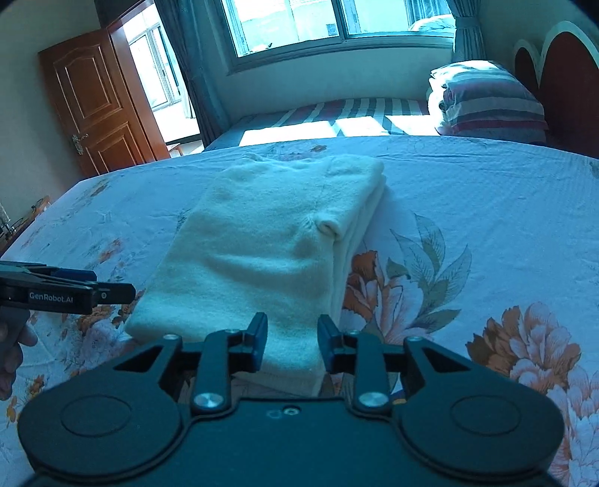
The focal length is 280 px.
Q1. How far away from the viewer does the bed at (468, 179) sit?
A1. 29.7 centimeters

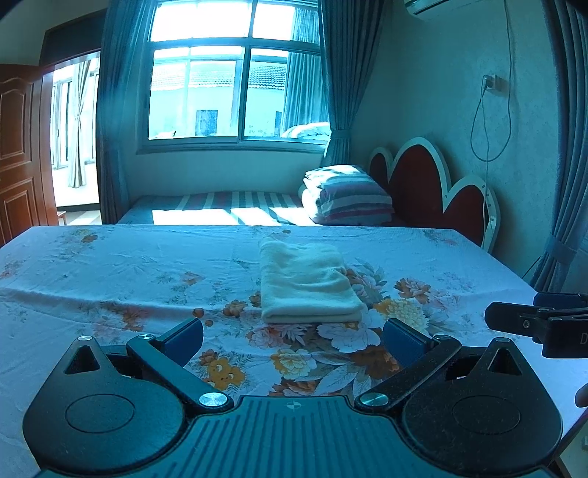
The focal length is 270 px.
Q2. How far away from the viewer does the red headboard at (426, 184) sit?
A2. 156.3 centimeters

